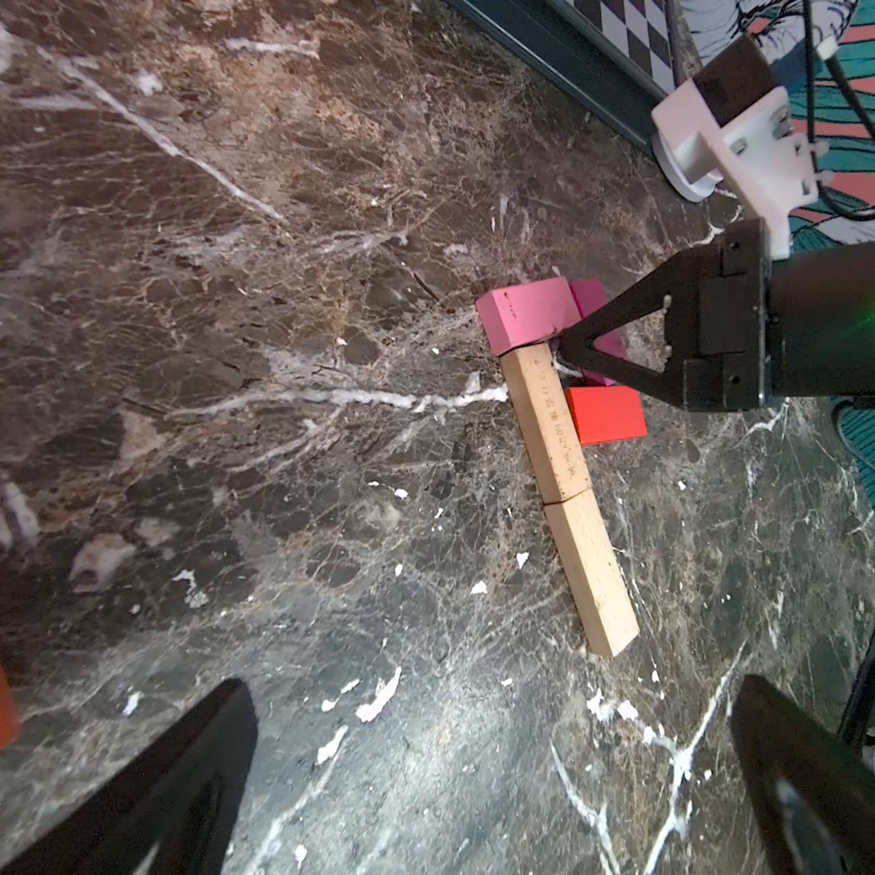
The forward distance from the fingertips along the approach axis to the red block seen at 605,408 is 19 cm.
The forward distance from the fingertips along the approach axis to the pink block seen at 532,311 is 20 cm.
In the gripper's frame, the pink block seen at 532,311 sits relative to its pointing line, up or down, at 2 cm up.
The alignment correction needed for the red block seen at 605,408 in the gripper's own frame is 7 cm to the right and 3 cm down.
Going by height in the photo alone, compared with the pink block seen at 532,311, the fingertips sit lower.
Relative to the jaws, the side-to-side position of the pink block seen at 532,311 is 2 cm to the right.
